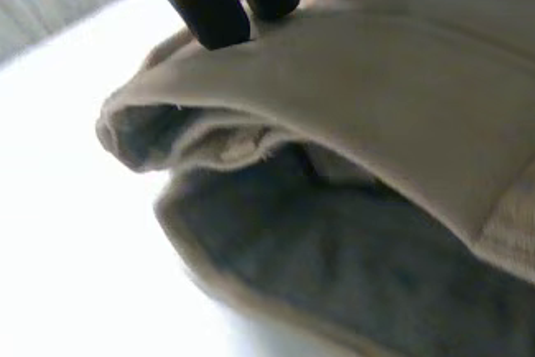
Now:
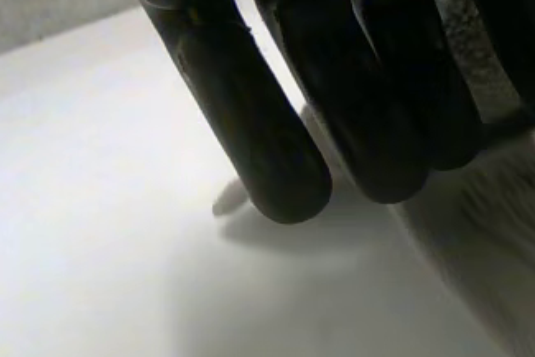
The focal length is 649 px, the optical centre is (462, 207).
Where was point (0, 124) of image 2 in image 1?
out of view
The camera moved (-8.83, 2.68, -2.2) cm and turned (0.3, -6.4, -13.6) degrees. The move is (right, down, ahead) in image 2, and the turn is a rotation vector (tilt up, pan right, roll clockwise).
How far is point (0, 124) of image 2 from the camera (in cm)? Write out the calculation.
In image 1: out of view, so can't triangulate
Estimated depth ~ 36.5 cm
